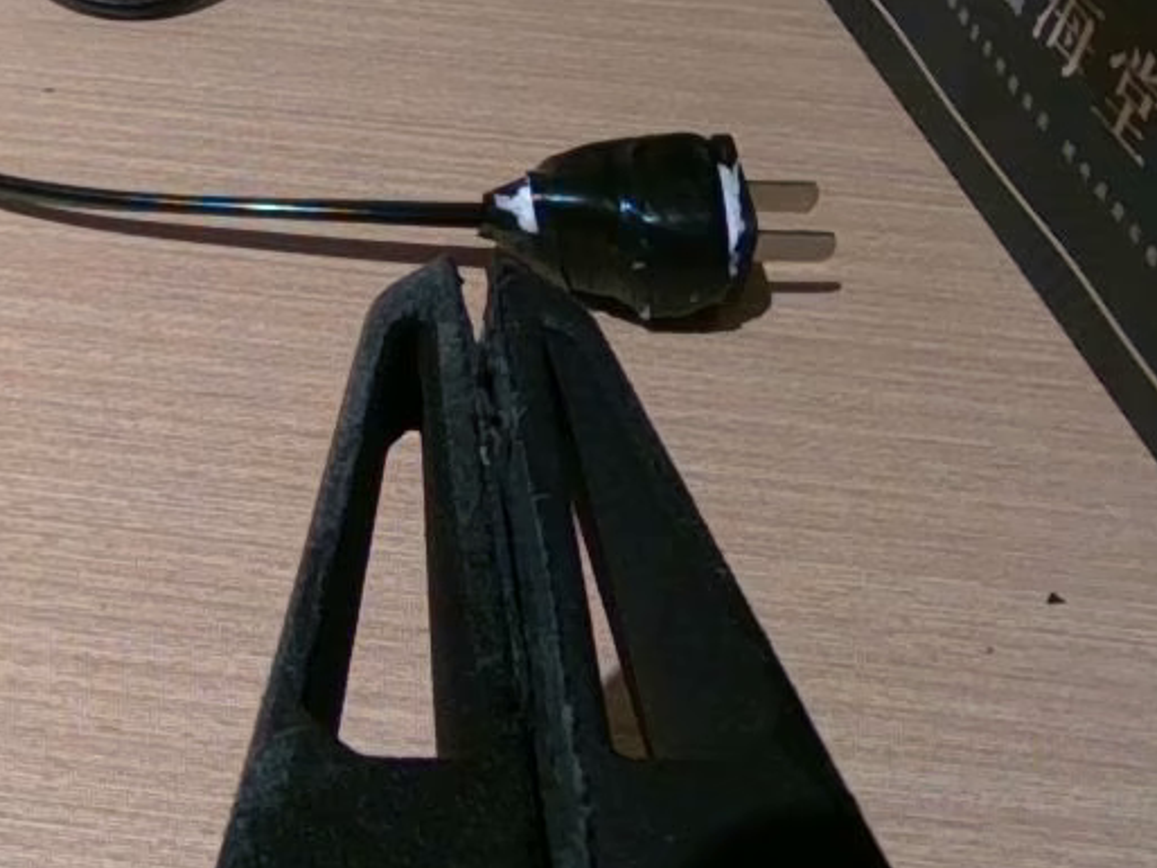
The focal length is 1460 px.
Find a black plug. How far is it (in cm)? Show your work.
Location: (632, 217)
Opposite edges: (643, 138), (669, 319)
Apparent size = √((669 − 643)² + (319 − 138)²) = 183 px
Real size ≈ 3.2 cm
Depth = focal length × real size / apparent size = 1460 × 3.2 / 183 = 25.5 cm
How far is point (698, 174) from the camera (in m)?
0.25
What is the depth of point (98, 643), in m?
0.21
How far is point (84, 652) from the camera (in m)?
0.21
